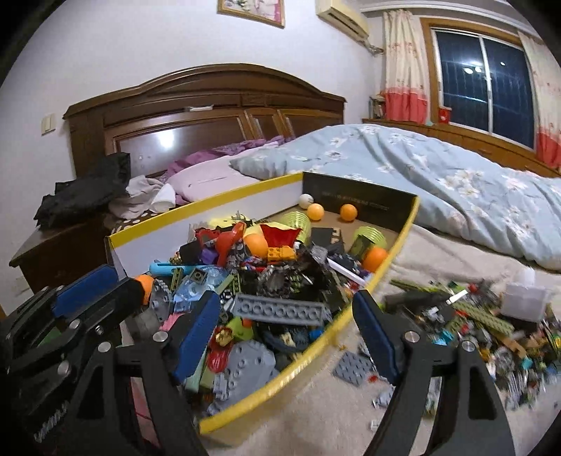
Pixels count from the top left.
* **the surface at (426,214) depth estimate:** 17in
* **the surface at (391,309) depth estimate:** 9in
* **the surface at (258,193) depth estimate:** 19in
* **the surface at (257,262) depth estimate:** 9in
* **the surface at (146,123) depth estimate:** 28in
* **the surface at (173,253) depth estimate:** 14in
